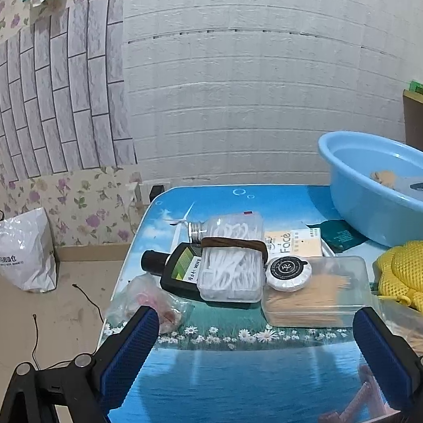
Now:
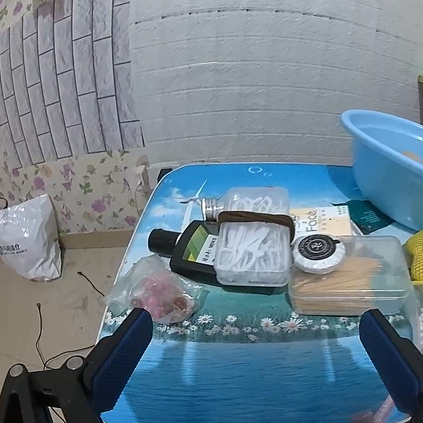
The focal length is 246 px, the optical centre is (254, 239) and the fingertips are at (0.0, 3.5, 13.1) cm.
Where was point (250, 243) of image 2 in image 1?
[228, 265]
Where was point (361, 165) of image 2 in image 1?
[336, 187]
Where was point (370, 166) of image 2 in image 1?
[344, 188]
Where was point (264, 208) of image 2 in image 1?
[241, 234]
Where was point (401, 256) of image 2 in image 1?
[366, 274]
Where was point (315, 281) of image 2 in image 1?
[286, 297]
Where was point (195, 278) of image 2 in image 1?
[182, 294]
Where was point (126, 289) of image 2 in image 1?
[123, 304]
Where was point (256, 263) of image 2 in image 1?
[233, 282]
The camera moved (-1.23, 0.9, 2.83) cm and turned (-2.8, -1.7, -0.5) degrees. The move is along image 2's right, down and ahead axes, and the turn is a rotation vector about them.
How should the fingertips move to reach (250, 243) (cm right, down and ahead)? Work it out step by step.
Same point in image 1: (228, 265)
Lens distortion: small
Without the rotation = (228, 265) rotated by (2.8, 1.7, 0.5) degrees = (235, 253)
Shift in x = 235 - 250 = -15 px
Pixels from centre = 235 - 254 = -19 px
Depth = (focal length * move right - pixels from centre * move ahead) / shift = (246 * (-1.23) - (-19) * 2.83) / (-15) = (-302.58 - (-53.77)) / (-15) = -248.81 / (-15) = 16.6 cm
Right of the camera = (x - centre x) * depth / focal length = (250 - 254) * 16.6 / 246 = -0.3 cm
Down from the camera = (y - centre y) * depth / focal length = (243 - 239) * 16.6 / 246 = 0.3 cm
From the fingertips = (right, down, depth) - fingertips = (-0.3, 0.3, 16.6) - (0.0, 3.5, 13.1) = (-0.3, -3.2, 3.5) cm
Between the fingers? no
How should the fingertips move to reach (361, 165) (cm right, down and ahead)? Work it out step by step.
Same point in image 1: (336, 187)
Lens distortion: too large to triangulate
Estimated depth: about 27.0 cm
Right of the camera: about 13.0 cm
Down from the camera: about -8.9 cm
From the fingertips = (right, down, depth) - fingertips = (13.0, -8.9, 27.0) - (0.0, 3.5, 13.1) = (13.0, -12.4, 13.9) cm
Between the fingers? no
